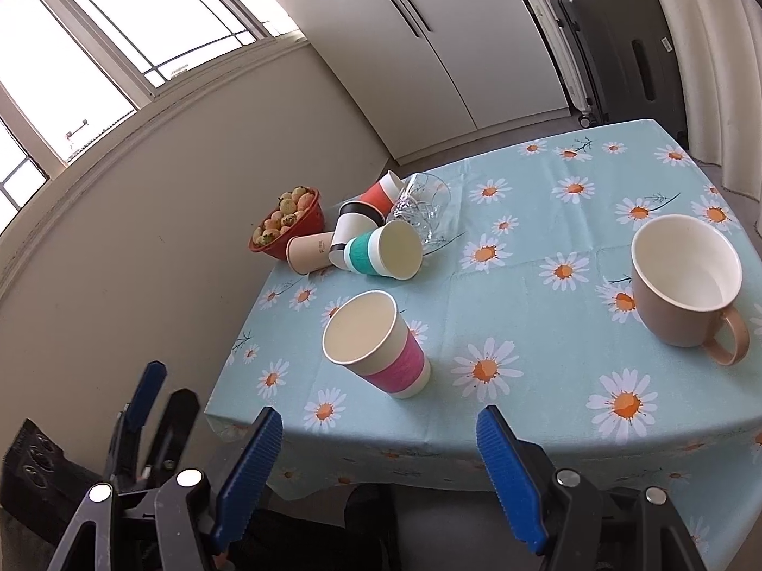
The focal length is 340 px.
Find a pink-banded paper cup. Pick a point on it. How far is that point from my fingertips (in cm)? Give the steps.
Where the fingertips would meet: pixel (379, 421), depth ≈ 12.9 cm
Pink-banded paper cup: pixel (367, 336), depth ≈ 30.6 cm
Ahead = object depth − fingertip depth = 30.6 − 12.9 = 17.7 cm
Right of the fingertips ≈ -1.0 cm
Down from the fingertips ≈ -3.0 cm
Total distance = √(ahead² + right² + down²) = √(17.7² + (-1.0)² + (-3.0)²) = 18.0 cm
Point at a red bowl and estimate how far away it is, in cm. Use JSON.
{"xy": [309, 223], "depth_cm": 61.7}
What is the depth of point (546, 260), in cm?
32.6
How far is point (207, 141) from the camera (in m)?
0.825
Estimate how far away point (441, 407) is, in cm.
29.9
